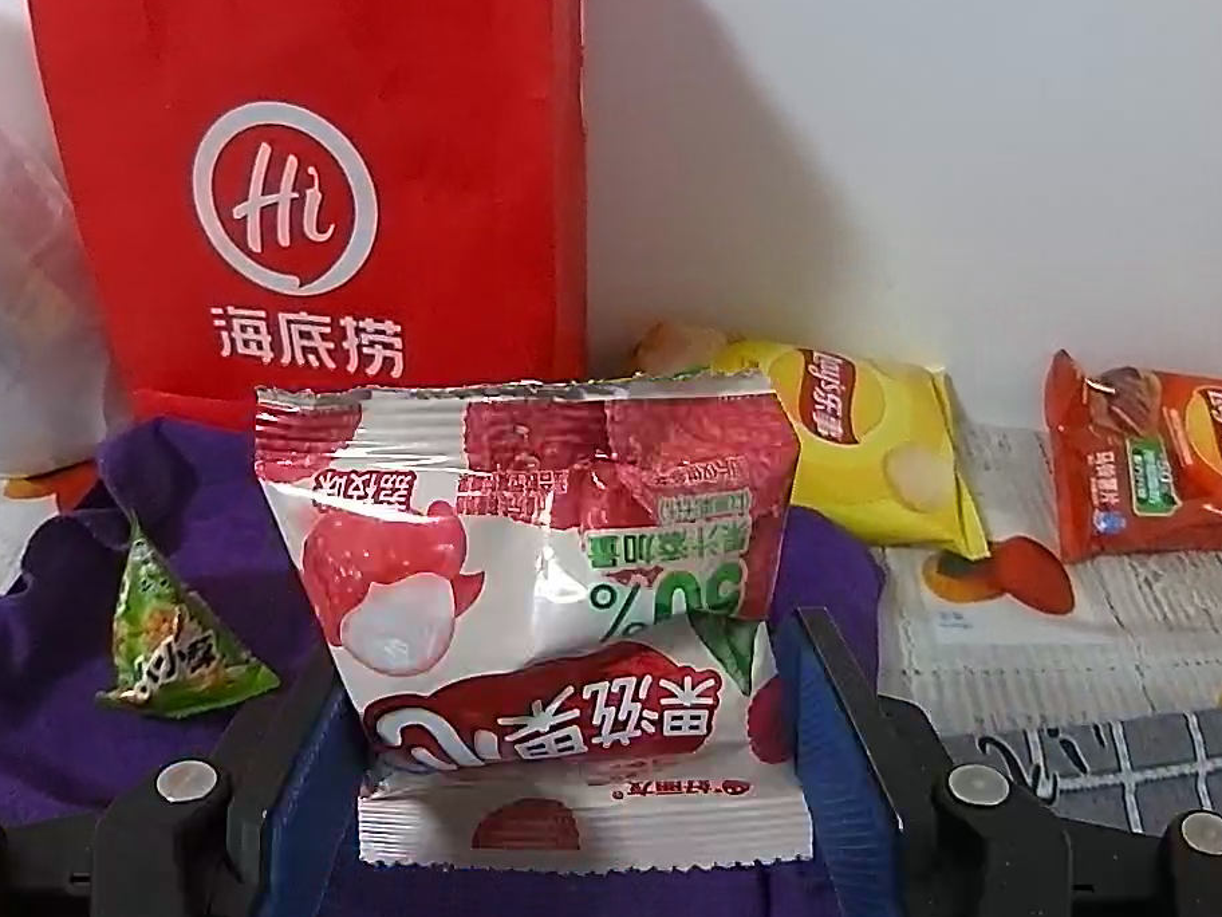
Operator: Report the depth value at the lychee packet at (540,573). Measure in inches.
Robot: 3.4 in.
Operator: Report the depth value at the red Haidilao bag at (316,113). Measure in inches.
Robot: 10.9 in.
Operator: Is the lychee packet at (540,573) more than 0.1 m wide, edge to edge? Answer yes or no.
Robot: No.
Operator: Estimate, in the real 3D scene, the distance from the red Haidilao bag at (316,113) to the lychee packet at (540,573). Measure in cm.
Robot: 24.7 cm.
